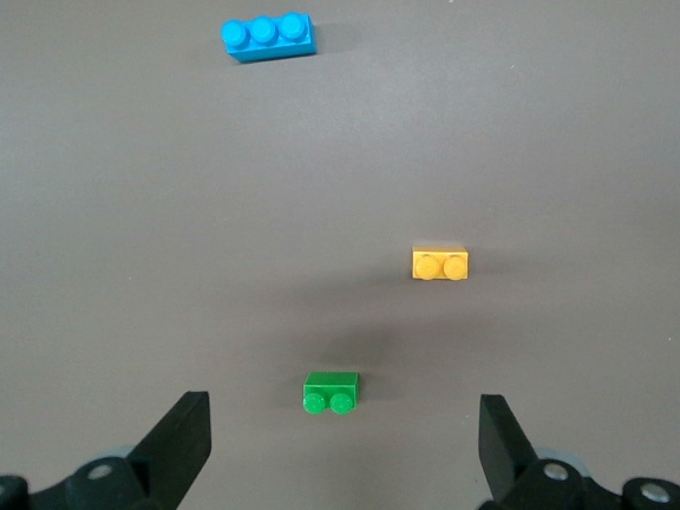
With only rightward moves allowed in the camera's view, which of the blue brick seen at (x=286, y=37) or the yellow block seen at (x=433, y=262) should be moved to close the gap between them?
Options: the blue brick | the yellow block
the blue brick
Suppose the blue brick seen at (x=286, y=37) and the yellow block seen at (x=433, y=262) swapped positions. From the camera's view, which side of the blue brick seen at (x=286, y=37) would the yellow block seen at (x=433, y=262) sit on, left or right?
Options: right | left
left
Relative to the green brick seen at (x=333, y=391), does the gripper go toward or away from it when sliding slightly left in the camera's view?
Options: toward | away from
toward
